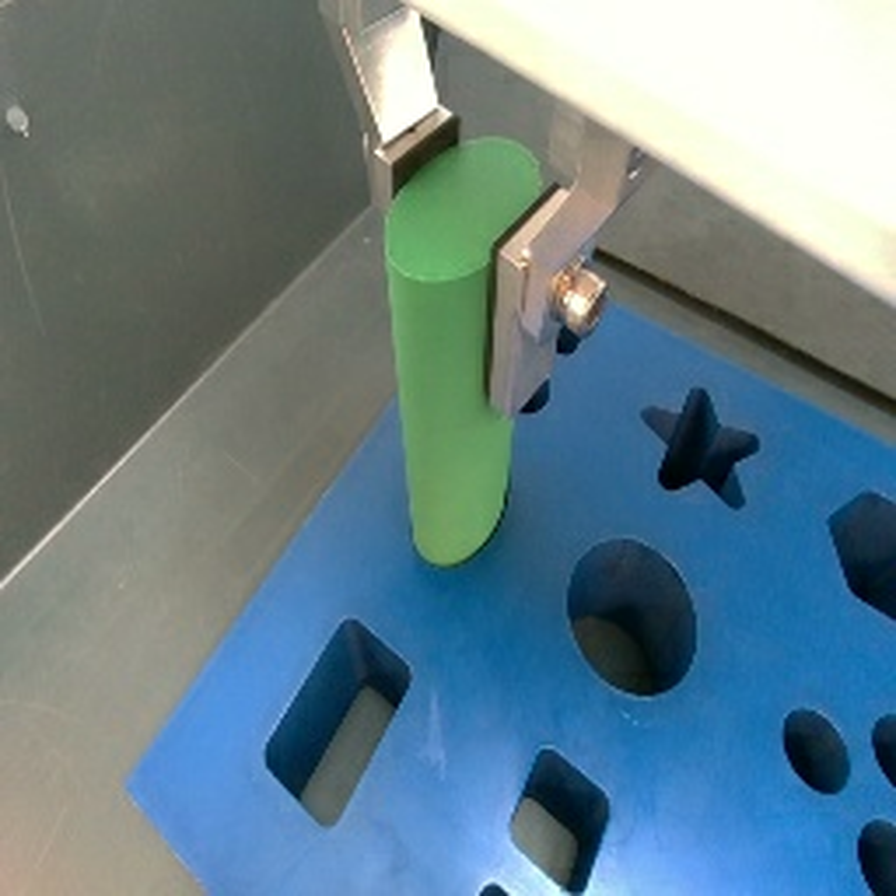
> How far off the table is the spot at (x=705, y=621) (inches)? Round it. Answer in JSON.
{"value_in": 2}
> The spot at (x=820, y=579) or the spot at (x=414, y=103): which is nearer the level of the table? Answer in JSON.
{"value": "spot at (x=820, y=579)"}
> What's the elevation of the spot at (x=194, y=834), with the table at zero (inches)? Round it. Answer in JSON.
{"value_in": 2}
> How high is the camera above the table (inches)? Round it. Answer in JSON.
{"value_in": 9}
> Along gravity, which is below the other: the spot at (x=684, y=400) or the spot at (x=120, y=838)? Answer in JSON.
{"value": "spot at (x=120, y=838)"}
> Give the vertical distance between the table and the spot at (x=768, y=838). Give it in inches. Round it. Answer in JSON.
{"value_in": 2}
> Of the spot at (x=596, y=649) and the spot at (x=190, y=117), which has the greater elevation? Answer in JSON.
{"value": "spot at (x=190, y=117)"}
